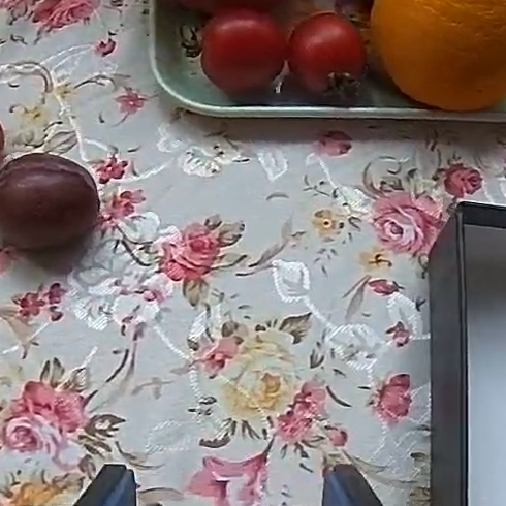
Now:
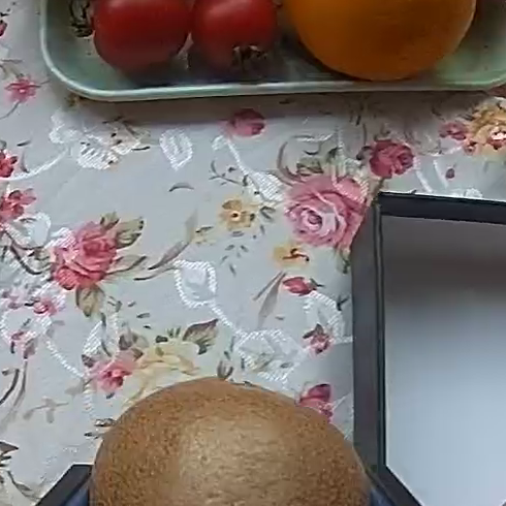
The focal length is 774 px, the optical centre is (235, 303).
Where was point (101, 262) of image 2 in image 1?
[206, 258]
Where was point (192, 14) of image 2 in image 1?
[289, 44]
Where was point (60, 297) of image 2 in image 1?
[168, 287]
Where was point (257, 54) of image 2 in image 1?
[349, 81]
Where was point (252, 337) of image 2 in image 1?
[341, 330]
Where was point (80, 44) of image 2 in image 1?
[187, 64]
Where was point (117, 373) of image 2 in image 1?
[219, 356]
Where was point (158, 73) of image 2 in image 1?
[256, 95]
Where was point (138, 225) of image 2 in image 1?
[240, 227]
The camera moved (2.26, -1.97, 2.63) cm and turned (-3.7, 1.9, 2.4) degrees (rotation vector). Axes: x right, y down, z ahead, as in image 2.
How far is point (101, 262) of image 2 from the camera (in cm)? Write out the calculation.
Same point in image 1: (206, 258)
Lens distortion: small
Without the rotation = (206, 258) rotated by (3.7, -1.9, -2.4) degrees = (177, 209)
Shift in x = 177 - 101 = 76 px
Pixels from centre = 177 - 235 = -58 px
Depth = (focal length * move right - pixels from centre * move ahead) / shift = (774 * 2.26 - (-58) * 2.63) / 76 = (1749.24 - (-152.54)) / 76 = 1901.78 / 76 = 25.0 cm
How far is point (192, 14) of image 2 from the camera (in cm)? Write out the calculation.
Same point in image 1: (289, 44)
Lens distortion: too large to triangulate
Depth by eye ~ 25.7 cm
